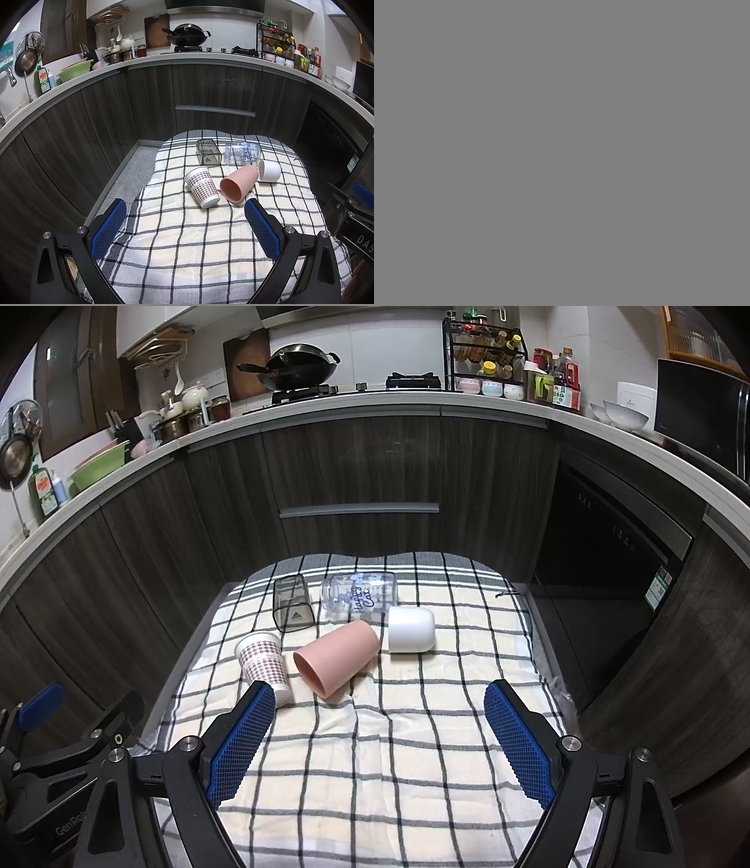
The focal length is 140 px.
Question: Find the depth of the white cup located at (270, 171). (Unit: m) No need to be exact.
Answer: 0.36

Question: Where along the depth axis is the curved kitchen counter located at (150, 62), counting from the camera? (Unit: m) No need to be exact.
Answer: 0.79

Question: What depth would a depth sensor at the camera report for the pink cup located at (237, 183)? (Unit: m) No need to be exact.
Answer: 0.32

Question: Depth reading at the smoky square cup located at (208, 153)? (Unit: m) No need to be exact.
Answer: 0.43

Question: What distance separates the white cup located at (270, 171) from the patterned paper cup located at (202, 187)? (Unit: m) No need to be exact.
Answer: 0.21

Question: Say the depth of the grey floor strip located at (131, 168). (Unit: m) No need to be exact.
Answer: 1.12

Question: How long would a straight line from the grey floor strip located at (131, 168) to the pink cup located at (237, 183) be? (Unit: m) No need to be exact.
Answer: 0.99

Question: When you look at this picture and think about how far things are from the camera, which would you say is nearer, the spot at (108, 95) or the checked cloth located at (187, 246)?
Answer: checked cloth located at (187, 246)

